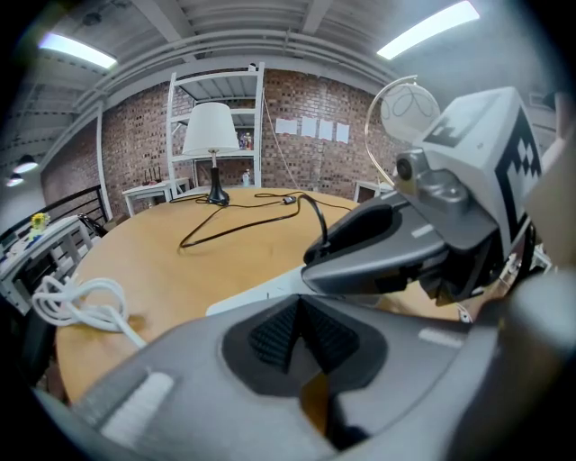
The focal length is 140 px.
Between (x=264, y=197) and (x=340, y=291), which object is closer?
(x=340, y=291)

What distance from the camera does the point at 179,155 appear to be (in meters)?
1.36

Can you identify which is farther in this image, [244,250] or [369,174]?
[369,174]

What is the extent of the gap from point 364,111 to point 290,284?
8.504ft

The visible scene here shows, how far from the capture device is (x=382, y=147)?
1.83 m

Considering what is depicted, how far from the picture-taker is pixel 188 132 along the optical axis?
0.32 metres

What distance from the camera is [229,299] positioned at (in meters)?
0.10

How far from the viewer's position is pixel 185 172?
4.924 feet

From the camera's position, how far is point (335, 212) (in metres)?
0.42

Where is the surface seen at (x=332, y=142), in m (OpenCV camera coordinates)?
(0.590, -1.242, 1.705)

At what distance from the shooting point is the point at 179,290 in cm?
12.7

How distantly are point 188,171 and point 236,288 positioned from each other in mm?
2097

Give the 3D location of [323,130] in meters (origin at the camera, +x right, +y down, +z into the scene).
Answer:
(0.446, -1.376, 1.605)

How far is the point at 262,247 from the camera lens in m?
0.23

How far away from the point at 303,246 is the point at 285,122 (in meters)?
1.89

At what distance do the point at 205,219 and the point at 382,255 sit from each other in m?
0.38

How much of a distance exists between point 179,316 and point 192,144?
46.1 cm

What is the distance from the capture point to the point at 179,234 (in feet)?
0.80

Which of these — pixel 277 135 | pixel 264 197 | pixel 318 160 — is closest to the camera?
pixel 264 197

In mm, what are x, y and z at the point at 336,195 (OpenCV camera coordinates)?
(724, -537, 2093)

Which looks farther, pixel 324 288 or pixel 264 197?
pixel 264 197

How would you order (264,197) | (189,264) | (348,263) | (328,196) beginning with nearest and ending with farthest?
(348,263) < (189,264) < (264,197) < (328,196)

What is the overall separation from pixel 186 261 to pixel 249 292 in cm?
13.5
